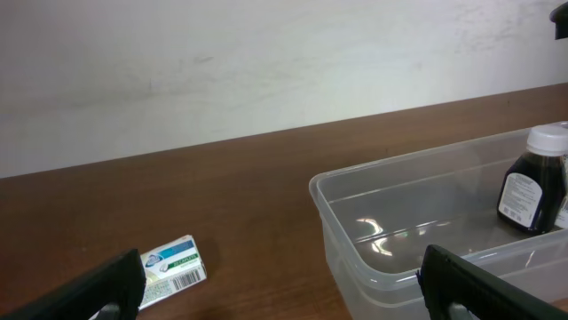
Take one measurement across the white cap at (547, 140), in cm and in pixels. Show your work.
Real size ≈ 3.1 cm
Edge pixels: (547, 124), (547, 156)
Size in the image = 156 - 124 = 32 px
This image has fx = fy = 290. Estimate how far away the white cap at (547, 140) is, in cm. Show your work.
Depth = focal length × real size / size in the image = 290 × 3.1 / 32 = 28.1 cm
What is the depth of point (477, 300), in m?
0.07
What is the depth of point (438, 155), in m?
0.30
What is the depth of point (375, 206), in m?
0.31
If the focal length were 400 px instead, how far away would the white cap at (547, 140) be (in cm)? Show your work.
Depth = focal length × real size / size in the image = 400 × 3.1 / 32 = 38.8 cm
